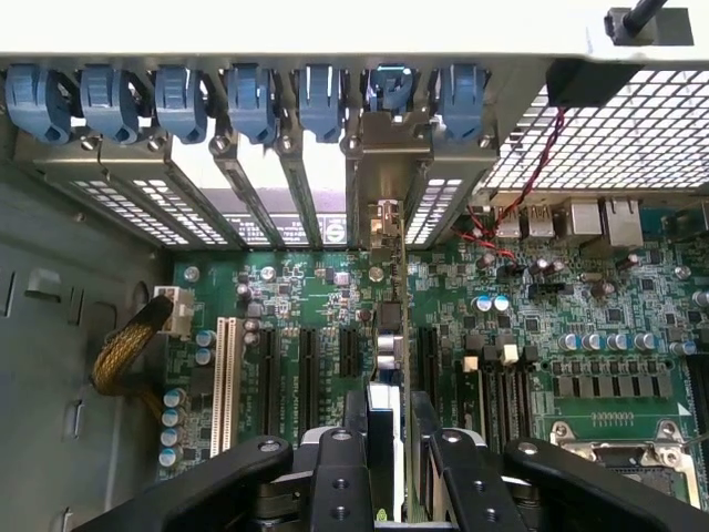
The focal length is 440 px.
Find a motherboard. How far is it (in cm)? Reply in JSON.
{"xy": [559, 346], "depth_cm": 23.0}
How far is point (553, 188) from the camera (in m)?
0.210
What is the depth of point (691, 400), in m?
0.224
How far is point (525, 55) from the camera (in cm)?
9.6
